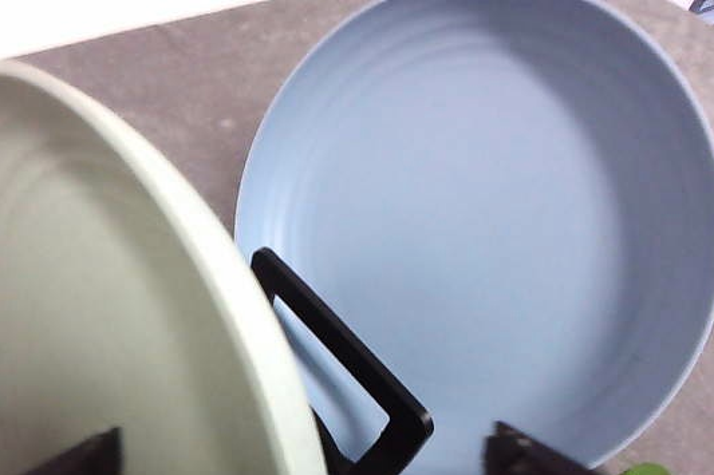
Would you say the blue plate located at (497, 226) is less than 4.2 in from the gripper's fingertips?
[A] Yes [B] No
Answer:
B
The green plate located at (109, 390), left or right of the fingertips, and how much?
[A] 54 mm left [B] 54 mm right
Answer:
A
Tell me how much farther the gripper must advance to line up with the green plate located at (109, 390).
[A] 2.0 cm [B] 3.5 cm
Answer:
B
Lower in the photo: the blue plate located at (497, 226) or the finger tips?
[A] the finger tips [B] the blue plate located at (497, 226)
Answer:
A
